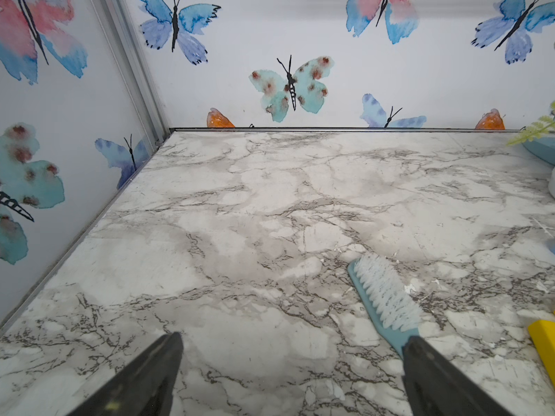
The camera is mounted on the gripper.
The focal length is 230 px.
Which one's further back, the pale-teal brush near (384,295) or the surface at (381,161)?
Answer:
the surface at (381,161)
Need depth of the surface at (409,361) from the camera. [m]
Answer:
0.087m
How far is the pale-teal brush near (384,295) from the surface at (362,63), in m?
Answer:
0.379m
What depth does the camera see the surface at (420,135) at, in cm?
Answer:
41.9cm
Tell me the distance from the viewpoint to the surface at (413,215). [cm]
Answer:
27.5cm
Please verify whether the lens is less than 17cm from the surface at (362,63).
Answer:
no
